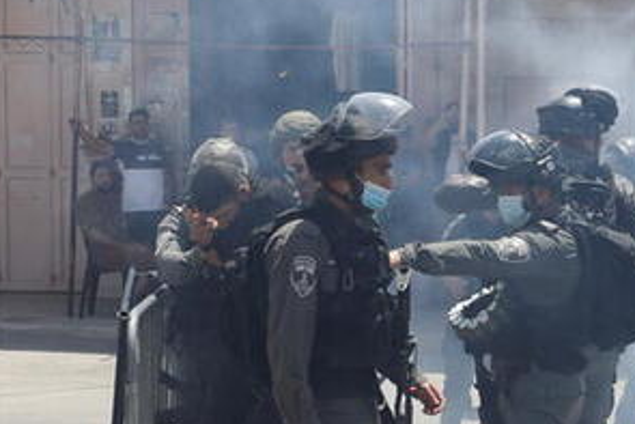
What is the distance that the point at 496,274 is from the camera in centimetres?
633

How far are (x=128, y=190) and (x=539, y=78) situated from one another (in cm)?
403

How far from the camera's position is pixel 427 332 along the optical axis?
49.6 feet

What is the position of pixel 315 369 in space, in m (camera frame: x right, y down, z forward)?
(-0.01, 0.48, 5.60)

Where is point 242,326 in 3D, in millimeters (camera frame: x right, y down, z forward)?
(-241, 365, 5800)

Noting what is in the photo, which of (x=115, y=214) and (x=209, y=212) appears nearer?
(x=209, y=212)

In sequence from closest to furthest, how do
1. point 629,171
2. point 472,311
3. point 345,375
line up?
point 345,375
point 472,311
point 629,171

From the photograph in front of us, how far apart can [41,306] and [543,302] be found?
428 inches

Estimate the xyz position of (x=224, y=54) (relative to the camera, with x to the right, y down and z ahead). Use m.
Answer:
(-0.88, -1.50, 17.33)

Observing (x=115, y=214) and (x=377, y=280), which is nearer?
(x=377, y=280)

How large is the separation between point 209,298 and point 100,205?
28.5ft

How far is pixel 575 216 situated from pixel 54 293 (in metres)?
11.3

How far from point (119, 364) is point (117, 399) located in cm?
25

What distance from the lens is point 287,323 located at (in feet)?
17.9

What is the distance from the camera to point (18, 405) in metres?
11.6

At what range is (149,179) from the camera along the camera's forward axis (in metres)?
15.9

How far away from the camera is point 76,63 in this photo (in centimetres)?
1732

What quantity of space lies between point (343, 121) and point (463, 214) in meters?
3.11

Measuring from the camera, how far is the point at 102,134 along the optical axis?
1681 cm

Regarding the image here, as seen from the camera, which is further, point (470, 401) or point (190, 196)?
point (470, 401)

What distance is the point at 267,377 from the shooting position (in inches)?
226

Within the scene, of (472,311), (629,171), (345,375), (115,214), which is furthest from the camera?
(115,214)

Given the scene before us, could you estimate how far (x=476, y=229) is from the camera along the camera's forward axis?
366 inches
